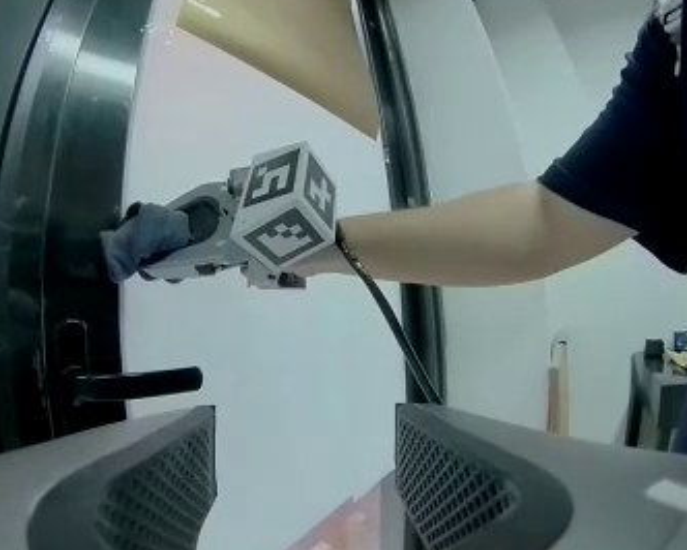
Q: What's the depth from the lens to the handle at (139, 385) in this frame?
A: 23.2 centimeters
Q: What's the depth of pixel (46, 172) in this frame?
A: 19.6 centimeters
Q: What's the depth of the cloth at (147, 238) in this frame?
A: 24.4 centimeters
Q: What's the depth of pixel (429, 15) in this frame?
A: 85.2 centimeters
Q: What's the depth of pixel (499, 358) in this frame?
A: 80.2 centimeters
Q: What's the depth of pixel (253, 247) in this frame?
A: 23.6 centimeters
